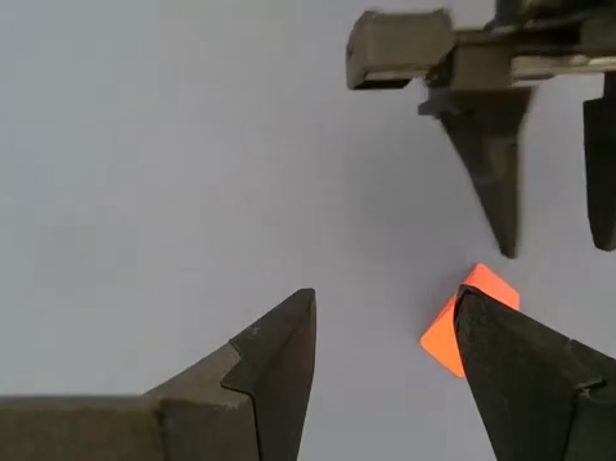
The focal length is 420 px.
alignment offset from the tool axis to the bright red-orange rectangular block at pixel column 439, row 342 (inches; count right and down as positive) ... [+1.5, +2.8]
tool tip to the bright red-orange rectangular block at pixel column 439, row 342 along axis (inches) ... 3.5
